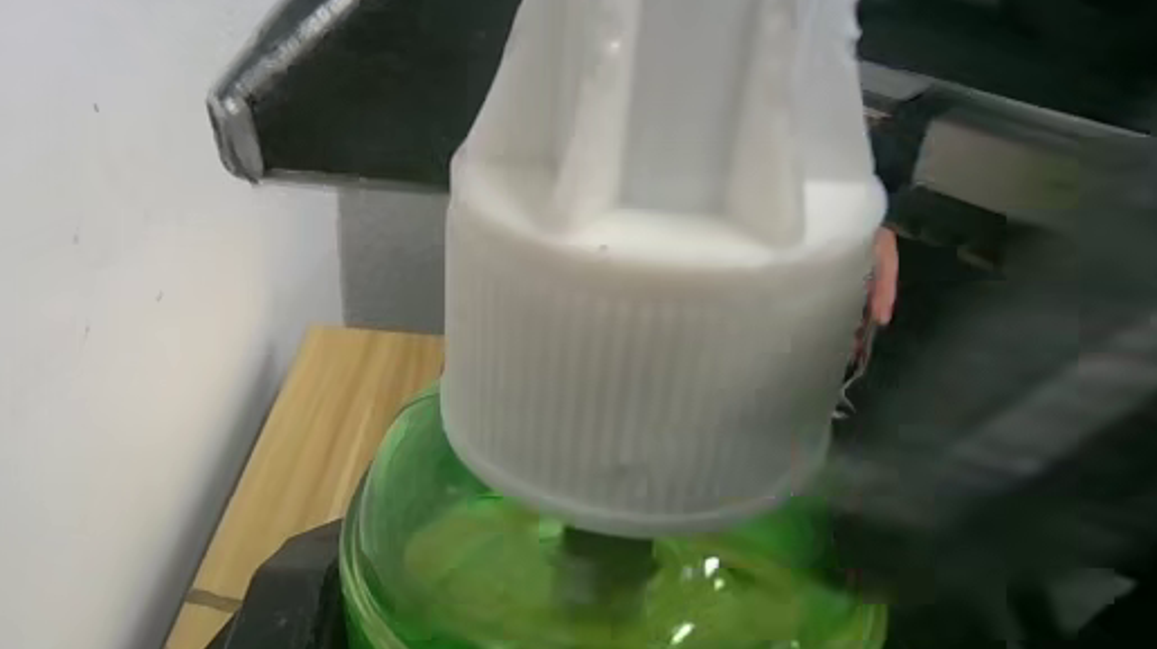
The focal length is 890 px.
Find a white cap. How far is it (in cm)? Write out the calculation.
Pixel: (666, 212)
Endpoints: (450, 220), (874, 232)
Span in the image = sqrt((874 - 450)^2 + (232 - 220)^2) = 424 px
True span ≈ 2.6 cm
Distance = focal length * true span / span in the image = 890 * 2.6 / 424 = 5.5 cm
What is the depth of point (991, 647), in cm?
6.5
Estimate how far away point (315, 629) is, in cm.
6.7
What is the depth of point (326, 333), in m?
0.554
